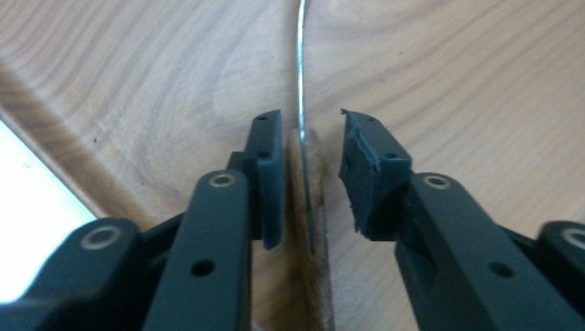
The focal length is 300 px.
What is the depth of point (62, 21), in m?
0.10
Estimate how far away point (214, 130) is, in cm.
10.4
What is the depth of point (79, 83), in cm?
9.6
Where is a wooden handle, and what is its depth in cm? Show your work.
Location: (315, 261)
Opposite edges: (296, 231), (326, 229)
Apparent span = sqrt((326 - 296)**2 + (231 - 229)**2) = 30 px
Real span ~ 1.0 cm
Distance from the camera = focal length * real span / apparent span = 300 * 1.0 / 30 = 10.0 cm
